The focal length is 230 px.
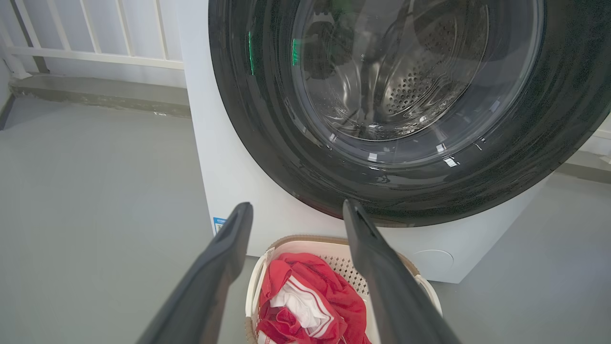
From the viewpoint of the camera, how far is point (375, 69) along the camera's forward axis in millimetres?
330

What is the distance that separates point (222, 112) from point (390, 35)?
24.7cm

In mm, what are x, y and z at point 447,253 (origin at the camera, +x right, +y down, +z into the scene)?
(293, 181, 477)

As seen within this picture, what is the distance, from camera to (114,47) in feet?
3.52

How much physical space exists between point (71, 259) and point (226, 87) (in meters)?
0.56

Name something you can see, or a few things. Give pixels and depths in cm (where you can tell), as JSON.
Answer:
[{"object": "washing machine door", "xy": [267, 119], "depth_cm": 32.0}, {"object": "white railing", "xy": [96, 52], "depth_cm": 107.9}, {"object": "basket", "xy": [343, 250]}]

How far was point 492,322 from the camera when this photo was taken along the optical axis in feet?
1.58

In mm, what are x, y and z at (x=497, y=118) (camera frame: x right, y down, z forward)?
(254, -62, 302)

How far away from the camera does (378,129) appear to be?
1.241 ft

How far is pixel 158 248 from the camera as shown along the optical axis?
0.55m

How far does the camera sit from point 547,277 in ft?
1.92

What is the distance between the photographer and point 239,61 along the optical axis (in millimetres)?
278

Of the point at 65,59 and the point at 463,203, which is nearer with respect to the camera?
the point at 463,203

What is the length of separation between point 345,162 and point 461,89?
0.19 metres

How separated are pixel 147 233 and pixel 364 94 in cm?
59.6

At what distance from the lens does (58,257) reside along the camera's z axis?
0.50 metres

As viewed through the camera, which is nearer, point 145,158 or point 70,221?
point 70,221

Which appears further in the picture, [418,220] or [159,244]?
[159,244]
